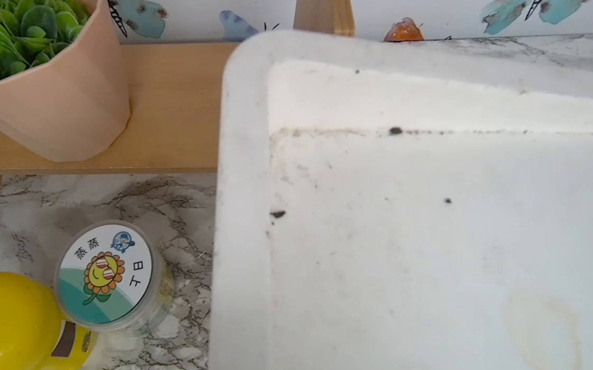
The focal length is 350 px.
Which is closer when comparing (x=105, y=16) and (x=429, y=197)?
(x=429, y=197)

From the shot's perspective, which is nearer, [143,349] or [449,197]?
[449,197]

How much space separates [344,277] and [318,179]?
0.034m

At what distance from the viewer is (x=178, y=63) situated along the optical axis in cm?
36.3

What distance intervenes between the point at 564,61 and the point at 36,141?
0.639 meters

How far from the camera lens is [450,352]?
0.402ft

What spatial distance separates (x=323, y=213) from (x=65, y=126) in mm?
225

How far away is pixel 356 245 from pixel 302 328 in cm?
3.4

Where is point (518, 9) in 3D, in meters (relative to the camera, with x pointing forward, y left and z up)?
(0.527, -0.281, 0.214)

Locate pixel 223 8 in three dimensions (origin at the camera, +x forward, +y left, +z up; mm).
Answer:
(439, 93, 207)

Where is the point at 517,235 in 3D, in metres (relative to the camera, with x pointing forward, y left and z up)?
(0.146, -0.078, -0.017)

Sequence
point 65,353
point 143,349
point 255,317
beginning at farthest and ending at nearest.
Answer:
point 143,349 > point 65,353 > point 255,317

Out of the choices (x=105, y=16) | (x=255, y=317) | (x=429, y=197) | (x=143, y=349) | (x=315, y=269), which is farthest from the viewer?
(x=143, y=349)

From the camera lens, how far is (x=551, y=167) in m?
0.163

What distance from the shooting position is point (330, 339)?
11.4cm

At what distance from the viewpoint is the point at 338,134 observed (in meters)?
0.145

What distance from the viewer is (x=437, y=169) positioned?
0.491 feet

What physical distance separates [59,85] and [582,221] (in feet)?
0.920

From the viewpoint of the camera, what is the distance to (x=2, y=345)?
20.2 cm

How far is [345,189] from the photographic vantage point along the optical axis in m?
0.137

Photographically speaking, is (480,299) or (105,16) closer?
(480,299)

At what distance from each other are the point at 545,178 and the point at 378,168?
0.068 m

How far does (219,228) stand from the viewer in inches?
3.58
